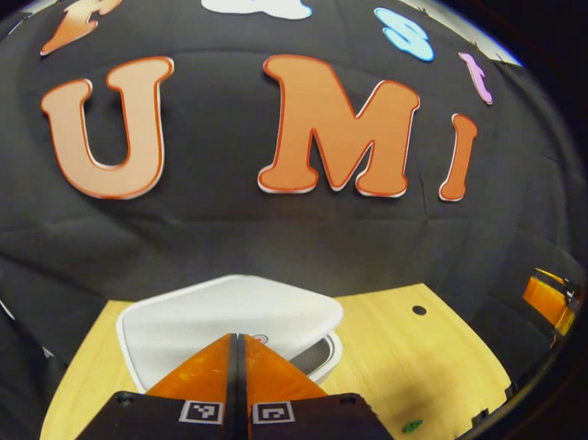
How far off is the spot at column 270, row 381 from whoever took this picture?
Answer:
approx. 8.5 centimeters
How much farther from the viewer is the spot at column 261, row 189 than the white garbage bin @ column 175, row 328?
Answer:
approx. 25.7 centimeters
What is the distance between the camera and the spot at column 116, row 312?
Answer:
approx. 53.2 centimeters
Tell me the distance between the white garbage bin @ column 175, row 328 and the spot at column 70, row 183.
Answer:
approx. 44.3 centimeters
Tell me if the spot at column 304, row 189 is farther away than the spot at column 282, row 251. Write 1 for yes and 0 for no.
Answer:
0
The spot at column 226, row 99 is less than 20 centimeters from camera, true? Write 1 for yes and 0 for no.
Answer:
0
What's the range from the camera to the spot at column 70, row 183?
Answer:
approx. 34.7 centimeters
